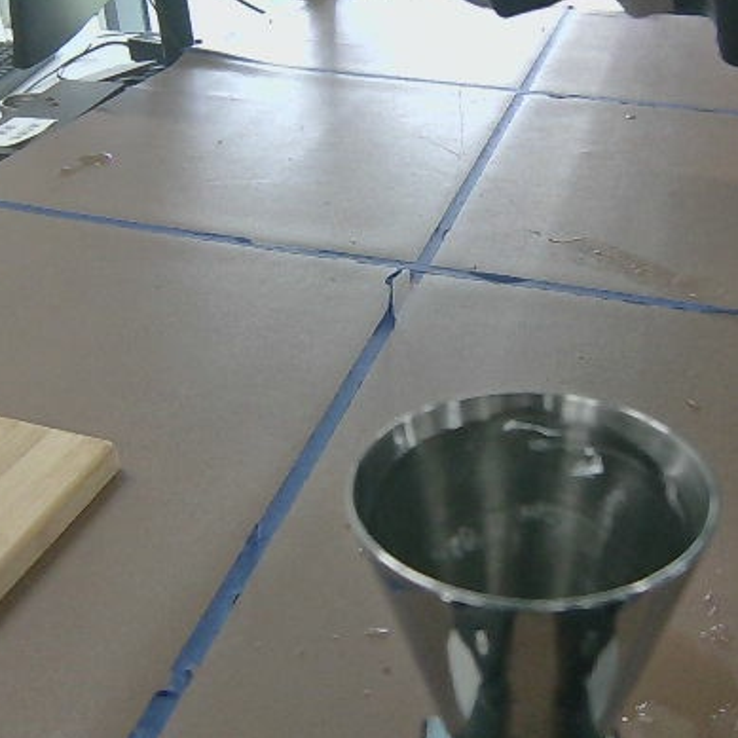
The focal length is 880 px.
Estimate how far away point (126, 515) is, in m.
0.42
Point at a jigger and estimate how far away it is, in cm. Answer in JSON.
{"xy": [534, 528], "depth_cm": 16.7}
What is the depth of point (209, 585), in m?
0.38
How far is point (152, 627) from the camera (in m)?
0.36
